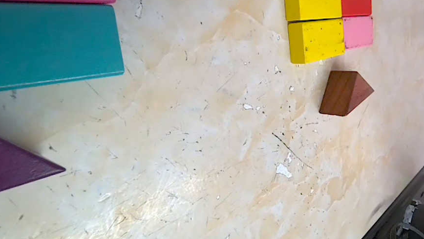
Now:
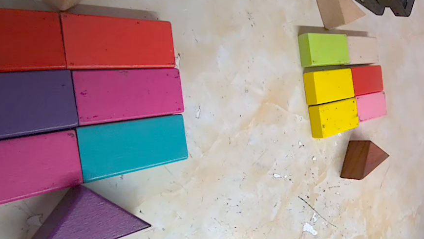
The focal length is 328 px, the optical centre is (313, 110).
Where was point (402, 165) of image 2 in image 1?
[381, 103]
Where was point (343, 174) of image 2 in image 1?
[322, 109]
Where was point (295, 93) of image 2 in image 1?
[272, 3]
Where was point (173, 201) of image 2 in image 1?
[104, 134]
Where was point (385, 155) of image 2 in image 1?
[370, 90]
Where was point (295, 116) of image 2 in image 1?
[272, 33]
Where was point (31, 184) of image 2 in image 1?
out of view
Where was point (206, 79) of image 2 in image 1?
out of view
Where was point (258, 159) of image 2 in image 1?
[224, 85]
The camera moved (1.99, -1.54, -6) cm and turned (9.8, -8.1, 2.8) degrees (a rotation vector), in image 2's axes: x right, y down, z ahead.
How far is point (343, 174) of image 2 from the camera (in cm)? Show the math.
In image 1: (322, 109)
Lens distortion: small
Corrected for the turn = (322, 109) rotated by (-9.8, 8.1, -2.8) degrees = (371, 164)
Disparity in x = 371 - 343 = 28 px
Pixels from centre = 371 - 313 = 58 px
Depth = (focal length * move right - pixels from centre * move ahead) / disparity = (328 * 1.99 - 58 * (-6)) / 28 = (652.72 - (-348)) / 28 = 1000.72 / 28 = 35.7 cm
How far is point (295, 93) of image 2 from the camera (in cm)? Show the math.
In image 1: (272, 3)
Lens distortion: small, but non-square pixels can throw off triangulation
Depth ~ 31.6 cm
